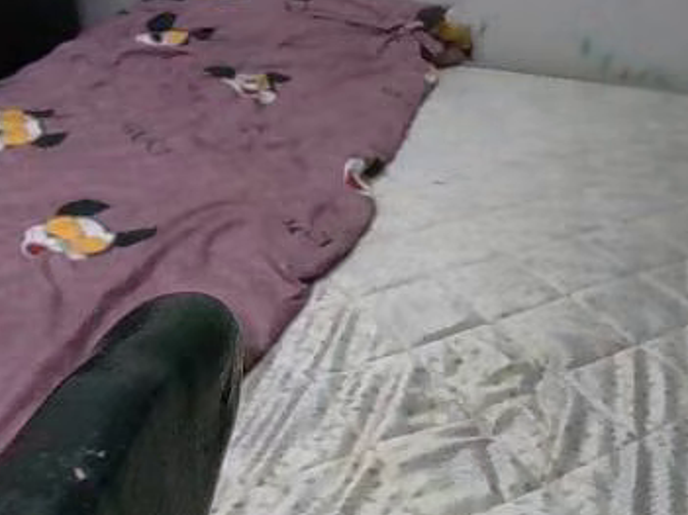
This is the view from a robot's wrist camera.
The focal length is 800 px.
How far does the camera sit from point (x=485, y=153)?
108.2 centimeters

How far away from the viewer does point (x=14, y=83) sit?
122.2 centimeters

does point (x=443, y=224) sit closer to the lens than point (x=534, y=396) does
no

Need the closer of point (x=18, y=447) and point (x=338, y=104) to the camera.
point (x=18, y=447)

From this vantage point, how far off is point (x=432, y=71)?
133.4 centimeters

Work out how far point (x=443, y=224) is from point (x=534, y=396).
30.4 centimeters

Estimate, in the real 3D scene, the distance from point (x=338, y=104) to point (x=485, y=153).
23.0 centimeters

